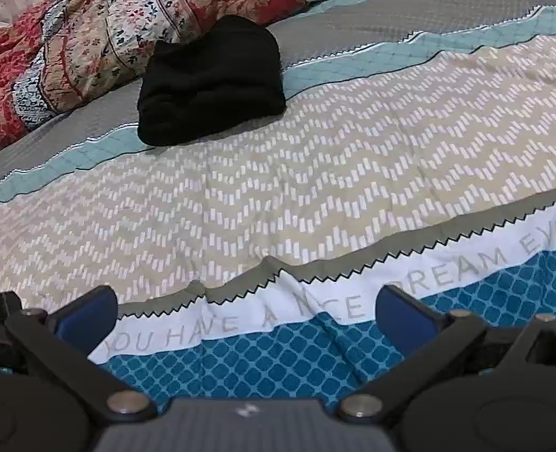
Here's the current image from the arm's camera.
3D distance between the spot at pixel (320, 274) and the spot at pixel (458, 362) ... 20 cm
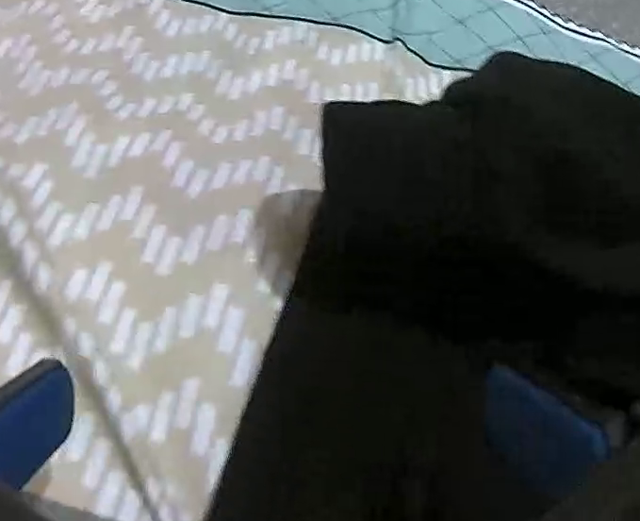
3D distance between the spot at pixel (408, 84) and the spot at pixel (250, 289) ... 14 cm
